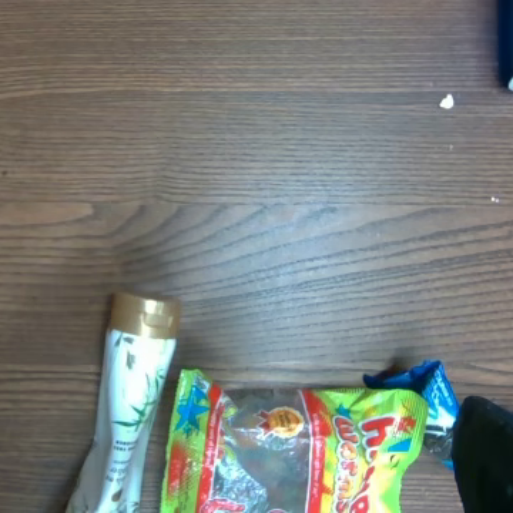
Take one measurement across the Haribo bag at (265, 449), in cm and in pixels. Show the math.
Actual size ~ 16.6 cm
Opposite edges: (168, 440), (410, 463)
Apparent size = sqrt((410 - 168)**2 + (463 - 440)**2) = 243 px
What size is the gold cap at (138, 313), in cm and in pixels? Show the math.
Actual size ~ 4.6 cm
Opposite edges: (111, 310), (179, 319)
Apparent size = sqrt((179 - 111)**2 + (319 - 310)**2) = 69 px
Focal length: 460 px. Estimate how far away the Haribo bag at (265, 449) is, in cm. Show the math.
Depth = focal length * actual size / apparent size = 460 * 16.6 / 243 = 31.4 cm
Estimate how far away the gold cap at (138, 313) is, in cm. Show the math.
Depth = focal length * actual size / apparent size = 460 * 4.6 / 69 = 30.7 cm
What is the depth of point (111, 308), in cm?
35.3
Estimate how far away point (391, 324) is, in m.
0.353
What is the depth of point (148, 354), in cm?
30.0
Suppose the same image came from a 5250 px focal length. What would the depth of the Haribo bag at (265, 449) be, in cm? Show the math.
Depth = focal length * actual size / apparent size = 5250 * 16.6 / 243 = 358.6 cm
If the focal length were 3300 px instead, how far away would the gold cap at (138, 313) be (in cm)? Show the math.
Depth = focal length * actual size / apparent size = 3300 * 4.6 / 69 = 220.0 cm
